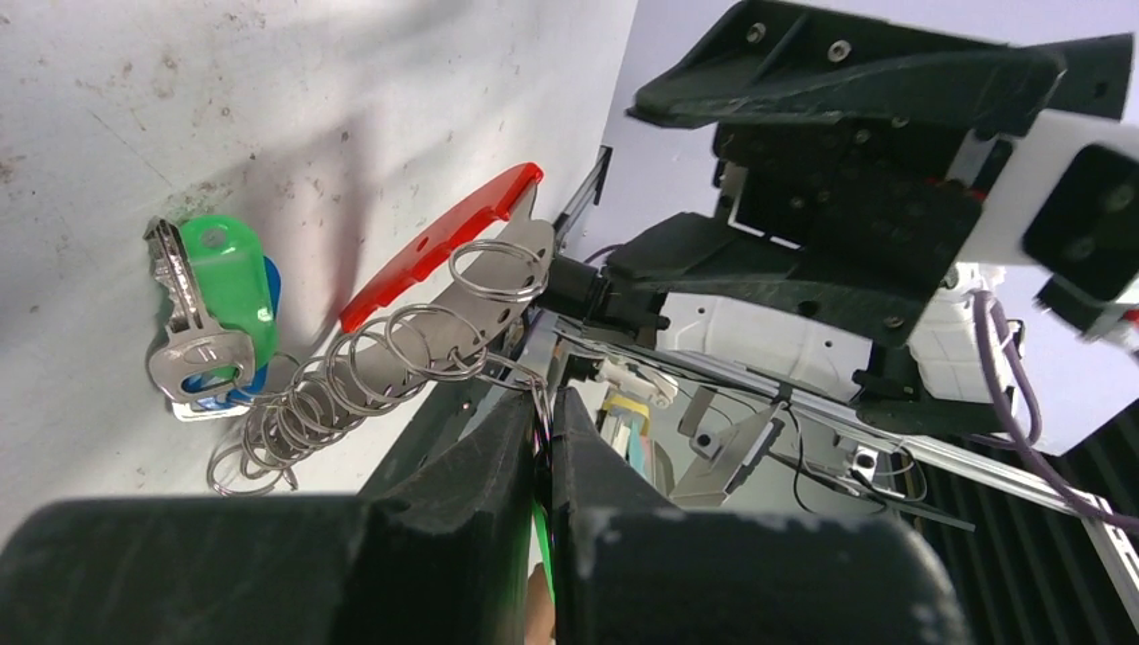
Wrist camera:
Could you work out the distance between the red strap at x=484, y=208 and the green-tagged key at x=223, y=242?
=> About 7.3 centimeters apart.
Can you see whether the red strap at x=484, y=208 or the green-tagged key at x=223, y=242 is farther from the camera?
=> I'd go with the red strap.
